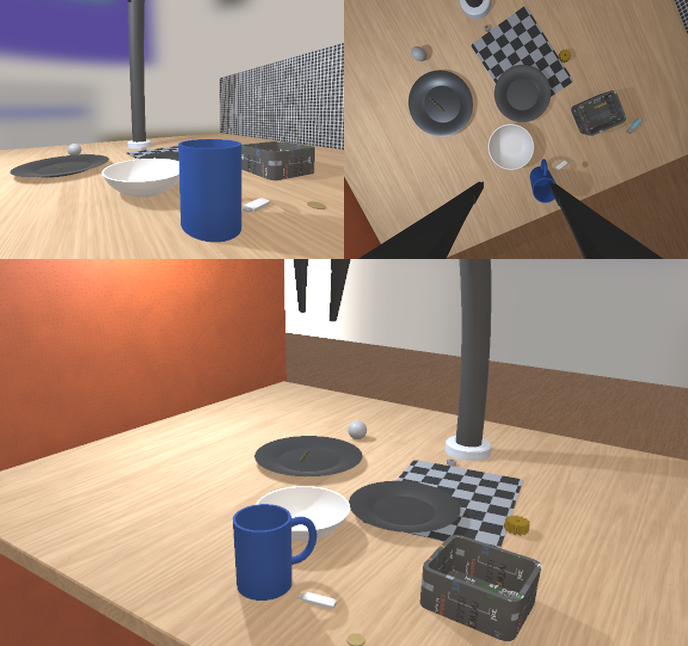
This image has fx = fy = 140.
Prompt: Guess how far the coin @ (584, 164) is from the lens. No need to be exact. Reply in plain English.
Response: The coin @ (584, 164) lies at roughly 46cm from the camera.

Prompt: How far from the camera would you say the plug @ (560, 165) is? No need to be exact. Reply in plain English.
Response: The estimated depth of the plug @ (560, 165) from the camera is 46cm.

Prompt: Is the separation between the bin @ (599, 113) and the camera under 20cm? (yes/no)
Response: no

